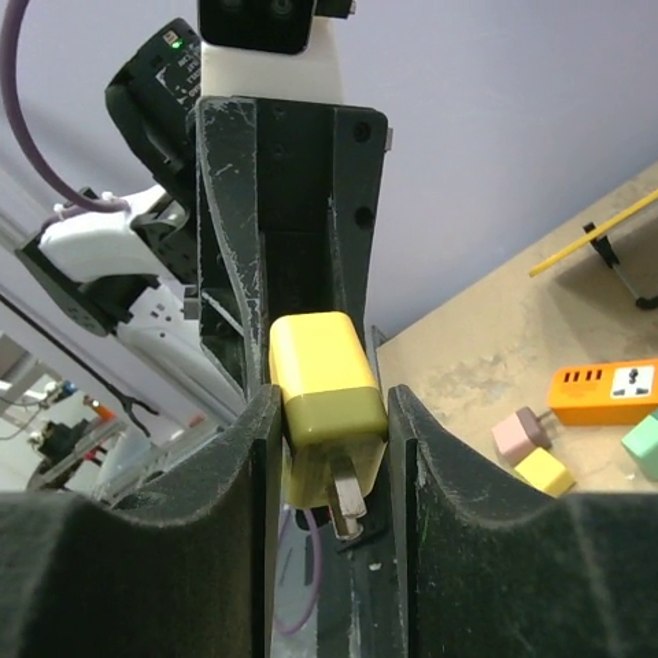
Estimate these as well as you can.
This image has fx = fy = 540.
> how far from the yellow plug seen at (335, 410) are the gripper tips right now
About 1.3 cm straight-line.
